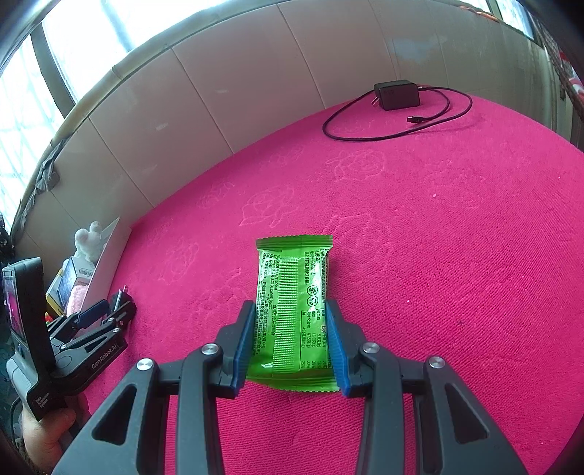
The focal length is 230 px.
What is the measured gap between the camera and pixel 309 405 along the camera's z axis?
0.10 m

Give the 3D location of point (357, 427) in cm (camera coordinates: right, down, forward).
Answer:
(3.3, 8.6, 7.9)

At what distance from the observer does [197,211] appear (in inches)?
11.33

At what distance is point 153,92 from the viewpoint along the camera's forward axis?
0.26m

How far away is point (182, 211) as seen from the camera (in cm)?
31.1

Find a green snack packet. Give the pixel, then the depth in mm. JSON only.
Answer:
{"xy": [295, 311], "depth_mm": 112}

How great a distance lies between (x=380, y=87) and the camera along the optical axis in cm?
25.6

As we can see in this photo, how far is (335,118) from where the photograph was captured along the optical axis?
321mm

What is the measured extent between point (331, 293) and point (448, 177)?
0.14 metres

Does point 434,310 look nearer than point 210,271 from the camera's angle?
Yes

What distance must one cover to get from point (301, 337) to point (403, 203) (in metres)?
0.13

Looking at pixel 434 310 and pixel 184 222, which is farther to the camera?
pixel 184 222

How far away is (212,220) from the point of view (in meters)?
0.25

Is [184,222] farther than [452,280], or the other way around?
[184,222]

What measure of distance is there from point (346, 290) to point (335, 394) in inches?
2.45

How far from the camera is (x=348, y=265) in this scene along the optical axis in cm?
14.4

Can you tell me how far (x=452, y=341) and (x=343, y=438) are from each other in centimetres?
7.3

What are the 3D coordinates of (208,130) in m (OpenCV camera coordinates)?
(-0.145, -0.209, 0.345)
